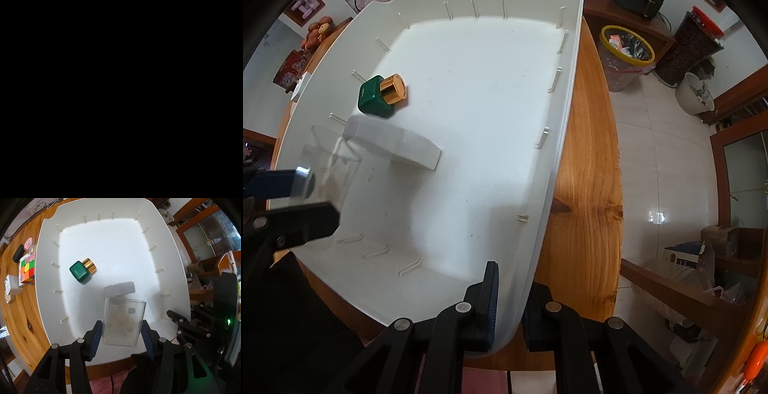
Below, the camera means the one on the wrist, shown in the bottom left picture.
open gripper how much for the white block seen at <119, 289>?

1.0in

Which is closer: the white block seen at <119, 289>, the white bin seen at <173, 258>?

The white bin

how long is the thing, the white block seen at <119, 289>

2.7in

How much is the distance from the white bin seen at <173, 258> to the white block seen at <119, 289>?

5.1in

